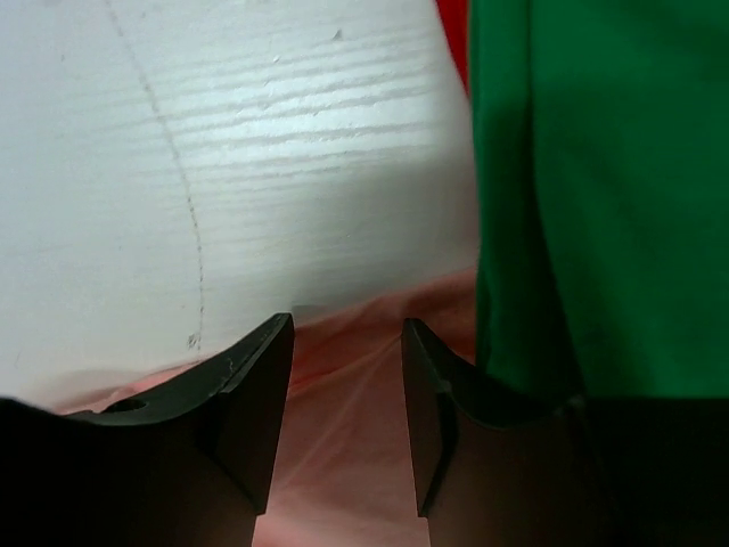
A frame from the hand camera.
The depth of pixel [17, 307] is 158 millimeters.
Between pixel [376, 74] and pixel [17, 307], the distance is 149 millimeters.
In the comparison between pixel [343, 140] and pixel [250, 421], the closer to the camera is pixel [250, 421].
